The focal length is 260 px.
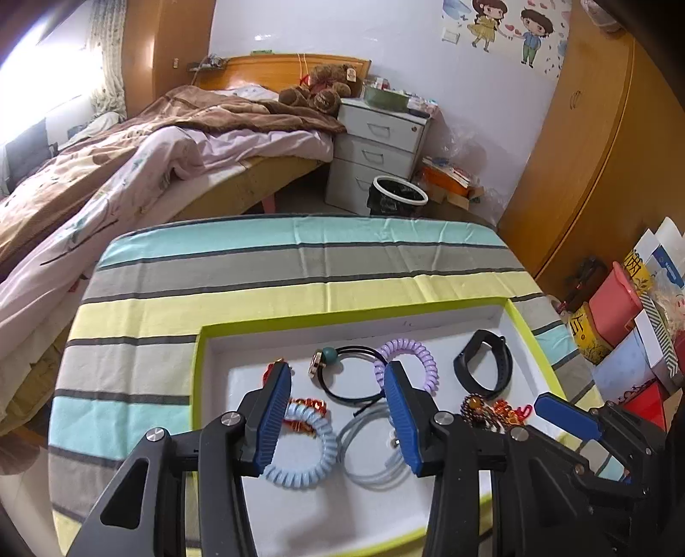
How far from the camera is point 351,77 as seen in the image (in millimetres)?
1029

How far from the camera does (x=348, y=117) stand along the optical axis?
977 millimetres

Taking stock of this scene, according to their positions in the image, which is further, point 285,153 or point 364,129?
point 364,129

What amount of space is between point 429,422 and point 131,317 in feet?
0.791

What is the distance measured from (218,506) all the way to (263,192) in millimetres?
963

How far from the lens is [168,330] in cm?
18.4

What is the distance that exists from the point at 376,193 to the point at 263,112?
2.151 feet

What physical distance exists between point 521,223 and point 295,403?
1.360m

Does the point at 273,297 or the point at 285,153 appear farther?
the point at 285,153

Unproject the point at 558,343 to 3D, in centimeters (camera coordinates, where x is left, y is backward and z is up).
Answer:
(-27.6, -24.4, -5.5)

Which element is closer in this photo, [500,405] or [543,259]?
[500,405]

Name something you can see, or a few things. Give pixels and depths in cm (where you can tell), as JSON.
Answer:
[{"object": "bin", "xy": [398, 195]}, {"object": "striped cloth", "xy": [300, 266], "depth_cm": 25.6}, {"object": "purple coil band", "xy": [422, 356]}, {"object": "bed", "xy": [129, 163]}, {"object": "black wristband", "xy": [484, 364], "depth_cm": 21.0}, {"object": "grey-blue tie", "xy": [368, 446]}]

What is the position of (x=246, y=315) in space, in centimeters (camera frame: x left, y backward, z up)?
(7.8, -20.9, -1.3)

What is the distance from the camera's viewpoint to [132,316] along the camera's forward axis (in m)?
0.181

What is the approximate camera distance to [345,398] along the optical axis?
0.170 m

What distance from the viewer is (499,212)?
1.389m

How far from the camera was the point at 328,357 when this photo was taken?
0.181 metres

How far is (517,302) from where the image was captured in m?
0.281
